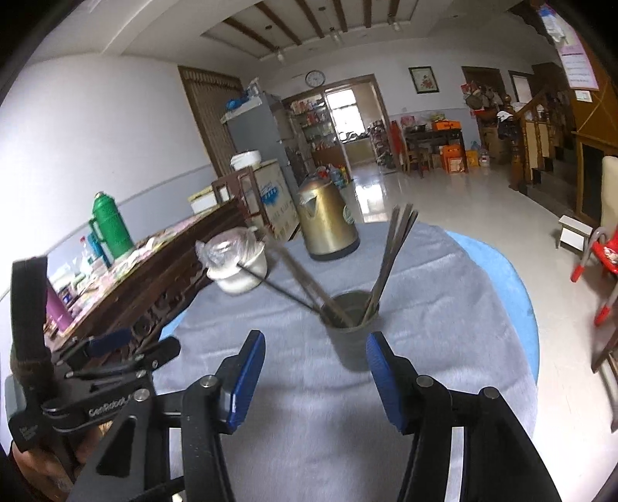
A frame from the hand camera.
How far into the scene is the spot at (364, 454), counting from the camera? Report lengths in m. Answer in a sentence. It's roughly 0.22 meters from the lens.
Quick check: how far is the spot at (239, 78) from the spot at (364, 454)? Report lengths in m. Tell me briefly. Approximately 4.78 meters.
How far is the spot at (428, 194) from the spot at (405, 257)? Report lengths in m. Answer in a sentence. That's roughly 2.54 meters.
